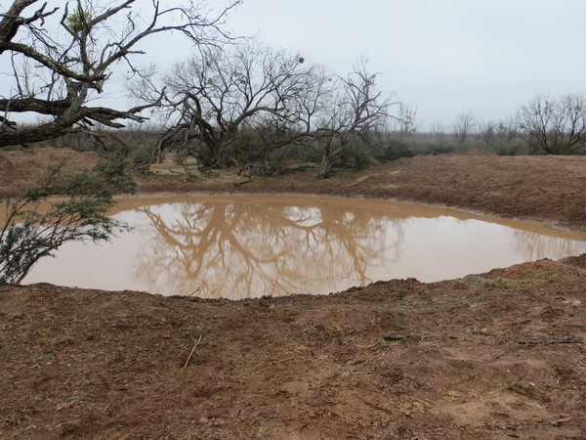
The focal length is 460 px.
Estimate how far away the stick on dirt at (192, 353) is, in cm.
407.8
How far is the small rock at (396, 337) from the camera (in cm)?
443.2
